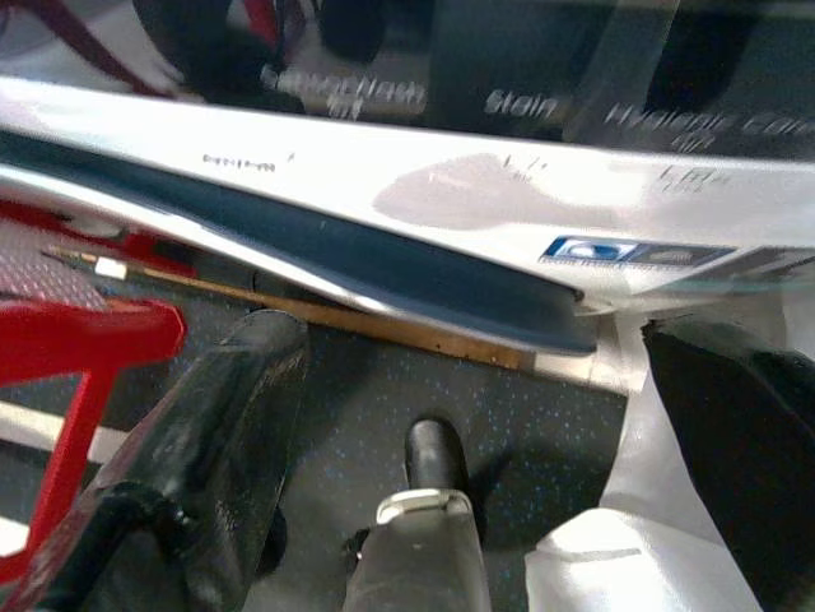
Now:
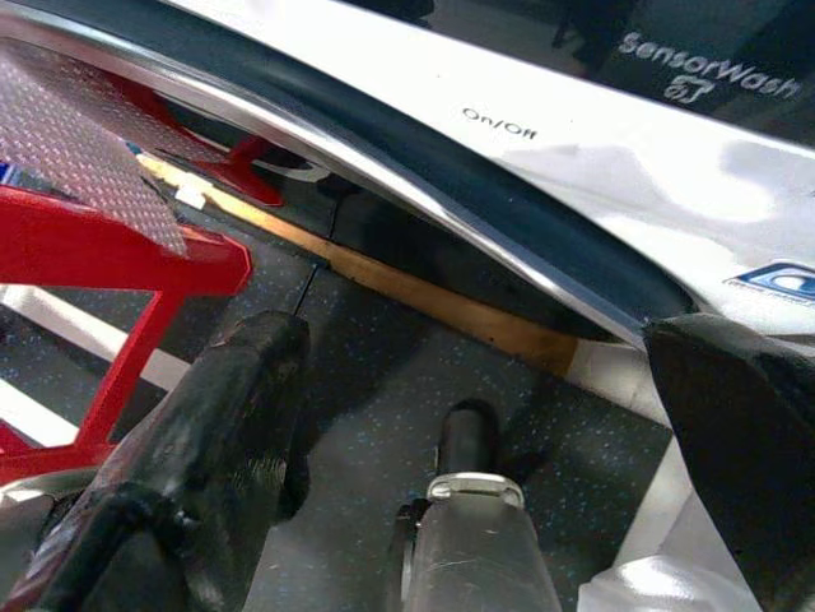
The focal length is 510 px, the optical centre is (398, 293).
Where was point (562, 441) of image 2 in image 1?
[524, 431]
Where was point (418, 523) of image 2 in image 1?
[358, 554]
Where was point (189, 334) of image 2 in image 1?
[133, 405]
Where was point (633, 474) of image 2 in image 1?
[598, 448]
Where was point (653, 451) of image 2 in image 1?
[613, 423]
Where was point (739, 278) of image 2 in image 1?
[547, 254]
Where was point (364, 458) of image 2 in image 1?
[336, 491]
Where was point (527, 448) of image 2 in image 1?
[492, 445]
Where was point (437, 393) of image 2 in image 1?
[394, 411]
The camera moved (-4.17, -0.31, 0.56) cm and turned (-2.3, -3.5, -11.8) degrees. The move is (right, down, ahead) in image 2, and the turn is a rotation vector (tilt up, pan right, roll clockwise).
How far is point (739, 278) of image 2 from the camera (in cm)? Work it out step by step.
In image 1: (547, 254)
Lens distortion: small
Corrected for the turn = (547, 254) rotated by (2.3, 3.5, 11.8) degrees = (589, 268)
Disparity in x = 589 − 739 = -150 px
Pixels from centre = 589 − 398 = 191 px
Depth = (focal length × move right − pixels from centre × move ahead) ÷ disparity = (510 × (-4.17) − 191 × 0.56) ÷ (-150) = (-2126.7 − 106.96) ÷ (-150) = -2233.66 ÷ (-150) = 14.9 cm
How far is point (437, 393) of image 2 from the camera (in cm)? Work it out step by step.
In image 1: (394, 411)
Lens distortion: small
Corrected for the turn = (394, 411) rotated by (2.3, 3.5, 11.8) degrees = (403, 390)
Disparity in x = 403 − 437 = -34 px
Pixels from centre = 403 − 398 = 5 px
Depth = (focal length × move right − pixels from centre × move ahead) ÷ disparity = (510 × (-4.17) − 5 × 0.56) ÷ (-34) = (-2126.7 − 2.8) ÷ (-34) = -2129.5 ÷ (-34) = 62.6 cm
